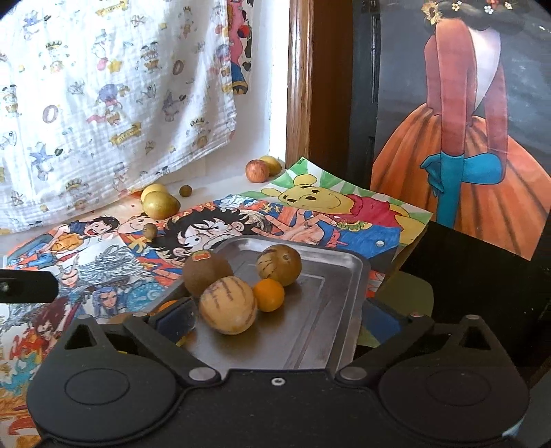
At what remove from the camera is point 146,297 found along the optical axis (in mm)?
264

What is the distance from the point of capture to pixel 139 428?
0.032 metres

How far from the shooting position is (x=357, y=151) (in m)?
0.776

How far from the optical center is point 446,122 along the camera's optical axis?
54.4 centimetres

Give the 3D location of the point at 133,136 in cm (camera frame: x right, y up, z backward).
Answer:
(-28.2, 19.7, -41.9)

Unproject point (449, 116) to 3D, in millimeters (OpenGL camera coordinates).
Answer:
(468, 330, -531)

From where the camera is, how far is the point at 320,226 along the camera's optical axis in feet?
1.276

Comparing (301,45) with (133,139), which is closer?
(133,139)

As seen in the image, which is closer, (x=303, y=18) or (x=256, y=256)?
(x=256, y=256)

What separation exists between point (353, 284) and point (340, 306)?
0.114ft

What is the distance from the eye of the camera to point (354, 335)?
0.203 m

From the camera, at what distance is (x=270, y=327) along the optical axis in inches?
9.17

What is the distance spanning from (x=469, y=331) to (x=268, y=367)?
16.3cm

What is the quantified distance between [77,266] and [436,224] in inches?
34.15

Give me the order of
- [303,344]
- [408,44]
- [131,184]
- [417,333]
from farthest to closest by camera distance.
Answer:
[408,44], [131,184], [303,344], [417,333]

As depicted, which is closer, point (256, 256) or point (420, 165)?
point (256, 256)

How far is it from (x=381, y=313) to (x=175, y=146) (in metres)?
0.539

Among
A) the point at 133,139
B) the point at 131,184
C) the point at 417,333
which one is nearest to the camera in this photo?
the point at 417,333

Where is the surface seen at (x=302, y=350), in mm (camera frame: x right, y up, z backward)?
(21, -98, -208)

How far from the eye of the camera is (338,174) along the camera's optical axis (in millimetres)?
804

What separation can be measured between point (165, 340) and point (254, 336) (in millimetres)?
166

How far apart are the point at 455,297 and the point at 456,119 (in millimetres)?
552

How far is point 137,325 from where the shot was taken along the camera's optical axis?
0.246ft
